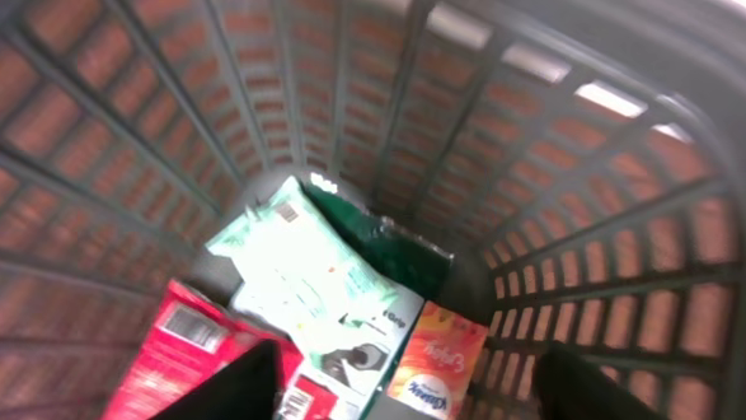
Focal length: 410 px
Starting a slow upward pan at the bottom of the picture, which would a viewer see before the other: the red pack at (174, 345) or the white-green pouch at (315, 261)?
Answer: the red pack
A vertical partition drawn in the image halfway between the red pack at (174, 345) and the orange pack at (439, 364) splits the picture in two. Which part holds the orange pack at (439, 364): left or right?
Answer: right
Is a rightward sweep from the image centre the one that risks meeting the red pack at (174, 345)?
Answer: no
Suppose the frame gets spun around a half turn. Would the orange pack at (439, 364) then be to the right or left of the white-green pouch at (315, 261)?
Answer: left
